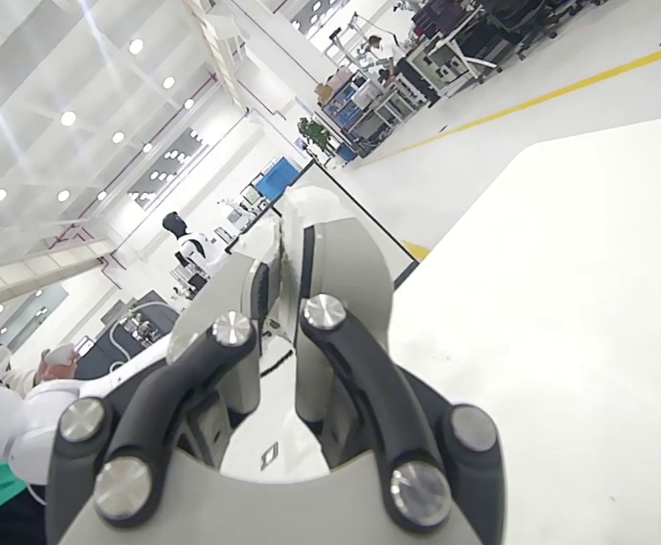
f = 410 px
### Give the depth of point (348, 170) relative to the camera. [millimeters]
6433

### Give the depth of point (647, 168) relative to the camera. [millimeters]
415

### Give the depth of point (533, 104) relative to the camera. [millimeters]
2971

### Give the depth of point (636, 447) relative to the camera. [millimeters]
260

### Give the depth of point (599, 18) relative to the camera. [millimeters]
3192

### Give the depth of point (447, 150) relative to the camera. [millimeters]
3805

